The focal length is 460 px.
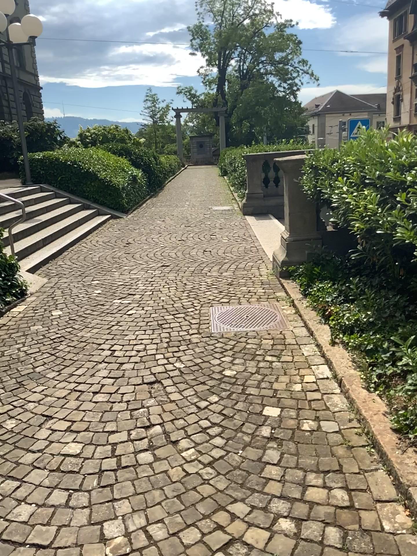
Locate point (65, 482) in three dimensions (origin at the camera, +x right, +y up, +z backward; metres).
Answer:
(-0.69, -1.02, -2.23)

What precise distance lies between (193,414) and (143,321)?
5.91 feet

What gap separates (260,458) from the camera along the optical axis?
235 cm

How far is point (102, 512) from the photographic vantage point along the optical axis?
6.66 feet

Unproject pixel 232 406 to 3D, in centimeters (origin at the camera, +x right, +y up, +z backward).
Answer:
(15, -83, -286)

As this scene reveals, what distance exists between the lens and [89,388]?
3.13m

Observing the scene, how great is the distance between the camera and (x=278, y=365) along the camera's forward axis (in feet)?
11.1

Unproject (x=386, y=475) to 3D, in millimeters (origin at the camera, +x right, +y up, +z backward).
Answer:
(828, -942, -2135)

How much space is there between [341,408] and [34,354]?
2430mm

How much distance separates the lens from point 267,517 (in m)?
1.97

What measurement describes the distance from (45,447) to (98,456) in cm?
32

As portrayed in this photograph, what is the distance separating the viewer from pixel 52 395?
10.0ft

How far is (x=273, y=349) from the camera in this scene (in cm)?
364

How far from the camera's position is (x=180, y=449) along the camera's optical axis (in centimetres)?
244

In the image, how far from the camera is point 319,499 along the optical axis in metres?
2.05

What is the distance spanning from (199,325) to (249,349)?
28.3 inches

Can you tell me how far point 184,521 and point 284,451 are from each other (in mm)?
664
